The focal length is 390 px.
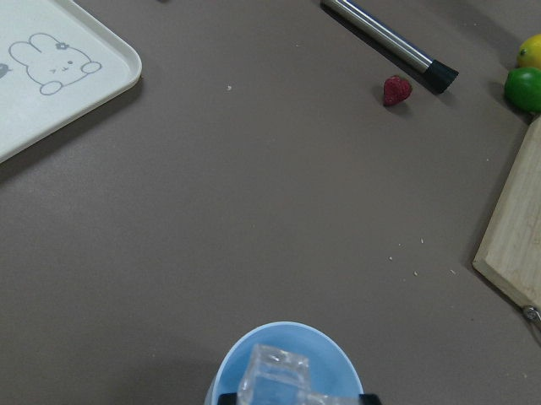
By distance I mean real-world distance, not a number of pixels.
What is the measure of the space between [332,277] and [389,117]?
0.222 meters

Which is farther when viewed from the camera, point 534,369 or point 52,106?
point 534,369

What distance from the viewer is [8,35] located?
334mm

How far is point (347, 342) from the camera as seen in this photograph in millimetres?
297

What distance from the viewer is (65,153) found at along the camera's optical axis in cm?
29.9

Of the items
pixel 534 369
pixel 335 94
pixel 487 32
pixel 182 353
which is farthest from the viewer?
pixel 487 32

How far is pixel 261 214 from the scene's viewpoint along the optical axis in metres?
0.329

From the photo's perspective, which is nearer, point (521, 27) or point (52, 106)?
point (52, 106)

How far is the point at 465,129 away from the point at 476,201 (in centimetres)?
11.0

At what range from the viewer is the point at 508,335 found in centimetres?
35.0

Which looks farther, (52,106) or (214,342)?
(52,106)

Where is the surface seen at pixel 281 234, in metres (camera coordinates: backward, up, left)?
(-0.326, -0.024, -0.008)

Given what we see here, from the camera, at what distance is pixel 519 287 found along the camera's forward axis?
0.361m

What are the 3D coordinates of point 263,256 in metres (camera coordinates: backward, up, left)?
(-0.310, -0.041, 0.006)

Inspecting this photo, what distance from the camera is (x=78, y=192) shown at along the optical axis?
28.7 centimetres

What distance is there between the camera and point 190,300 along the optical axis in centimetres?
27.5

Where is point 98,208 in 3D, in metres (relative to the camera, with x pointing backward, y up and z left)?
(-0.286, -0.003, 0.125)

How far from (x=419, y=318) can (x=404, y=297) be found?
20 millimetres

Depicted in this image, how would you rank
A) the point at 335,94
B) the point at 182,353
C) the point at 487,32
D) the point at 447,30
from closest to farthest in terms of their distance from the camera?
1. the point at 182,353
2. the point at 335,94
3. the point at 447,30
4. the point at 487,32

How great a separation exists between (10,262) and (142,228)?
8.4 centimetres

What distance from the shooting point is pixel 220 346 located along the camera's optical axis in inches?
10.47

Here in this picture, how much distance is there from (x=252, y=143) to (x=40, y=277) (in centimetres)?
20.0

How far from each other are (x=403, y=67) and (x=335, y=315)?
0.359m
